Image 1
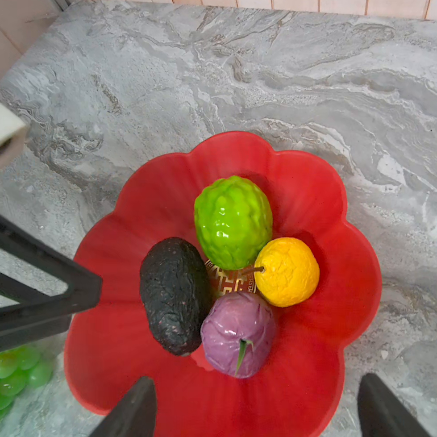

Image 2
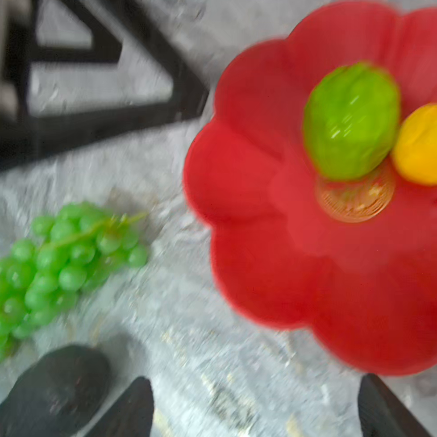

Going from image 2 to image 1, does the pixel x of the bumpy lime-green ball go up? No
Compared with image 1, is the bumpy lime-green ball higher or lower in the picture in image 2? Higher
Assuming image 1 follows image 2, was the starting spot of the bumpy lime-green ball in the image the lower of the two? No
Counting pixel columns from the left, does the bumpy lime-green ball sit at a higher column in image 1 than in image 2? No
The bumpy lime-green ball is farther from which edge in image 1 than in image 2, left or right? Right
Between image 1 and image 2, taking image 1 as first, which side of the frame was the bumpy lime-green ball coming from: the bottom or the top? The bottom
